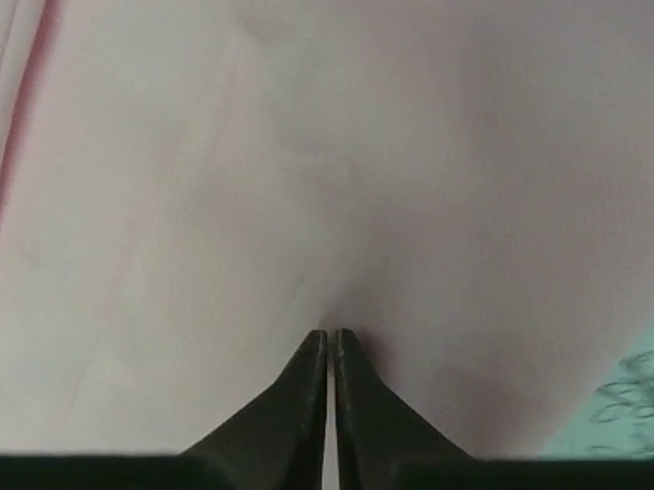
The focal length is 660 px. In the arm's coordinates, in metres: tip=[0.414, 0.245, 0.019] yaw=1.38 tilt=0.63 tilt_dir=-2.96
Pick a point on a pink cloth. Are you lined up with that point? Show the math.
Pink cloth: at (154, 118)
Going straight down, the gripper lands at: (331, 342)
Error right in the picture ≈ -0.041 m
Error up in the picture ≈ 0.049 m
Picture right, in the arm's axes = (cos(yaw), sin(yaw)) = (cos(1.38), sin(1.38)) = (0.190, 0.982)
Picture up, in the arm's axes = (-sin(yaw), cos(yaw)) = (-0.982, 0.190)
Move = error right · picture right + error up · picture up = -0.041 · (0.190, 0.982) + 0.049 · (-0.982, 0.190) = (-0.056, -0.031) m
Target = tip + move = (0.414, 0.245) + (-0.056, -0.031) = (0.358, 0.214) m
Distance to move = √((-0.056)² + (-0.031)²) = 0.064 m
Lined up (within 0.02 m)? 0.064 ≥ 0.02, so no
